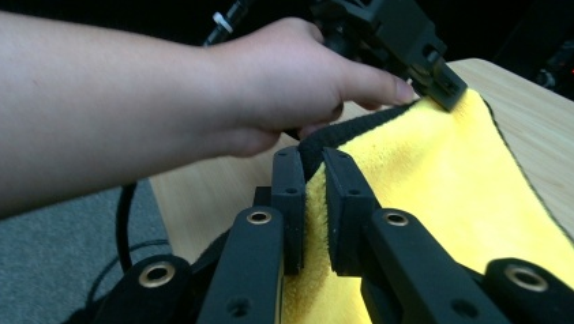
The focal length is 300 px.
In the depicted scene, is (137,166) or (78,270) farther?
(78,270)

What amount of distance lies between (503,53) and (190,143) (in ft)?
4.933

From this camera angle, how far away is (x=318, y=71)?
0.541ft

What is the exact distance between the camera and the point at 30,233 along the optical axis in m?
0.892

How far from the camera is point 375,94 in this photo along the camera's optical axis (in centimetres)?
19.4

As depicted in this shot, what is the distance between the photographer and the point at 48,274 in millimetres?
817

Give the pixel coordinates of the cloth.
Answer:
(434,174)

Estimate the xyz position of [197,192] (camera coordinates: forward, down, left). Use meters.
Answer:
(0.250, 0.026, 0.076)

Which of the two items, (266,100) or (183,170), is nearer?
(266,100)

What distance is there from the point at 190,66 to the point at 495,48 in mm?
1486

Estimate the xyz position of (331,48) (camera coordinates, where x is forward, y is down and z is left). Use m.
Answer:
(0.202, -0.078, -0.031)

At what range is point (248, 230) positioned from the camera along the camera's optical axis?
67mm

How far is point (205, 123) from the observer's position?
15.4 centimetres

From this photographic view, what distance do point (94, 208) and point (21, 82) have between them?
3.410 feet

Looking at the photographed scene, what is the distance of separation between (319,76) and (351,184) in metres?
0.100

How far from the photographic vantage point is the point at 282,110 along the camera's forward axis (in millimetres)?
168

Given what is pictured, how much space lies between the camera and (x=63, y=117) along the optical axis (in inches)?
4.75

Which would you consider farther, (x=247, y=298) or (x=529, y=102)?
(x=529, y=102)
